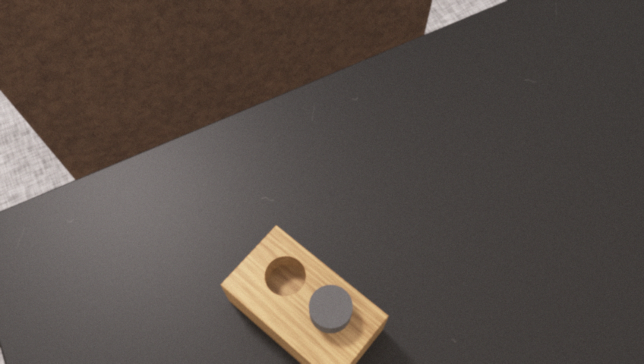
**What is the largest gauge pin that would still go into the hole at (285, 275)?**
roughly 28 millimetres

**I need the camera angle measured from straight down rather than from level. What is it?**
roughly 25°

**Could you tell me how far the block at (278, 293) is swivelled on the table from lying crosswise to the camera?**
roughly 40°

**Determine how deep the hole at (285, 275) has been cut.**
roughly 20 millimetres

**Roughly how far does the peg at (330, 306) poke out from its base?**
roughly 16 millimetres

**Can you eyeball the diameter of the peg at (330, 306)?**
roughly 28 millimetres

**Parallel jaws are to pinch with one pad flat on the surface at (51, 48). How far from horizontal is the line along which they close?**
roughly 0°

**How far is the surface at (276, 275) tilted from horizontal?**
roughly 1°

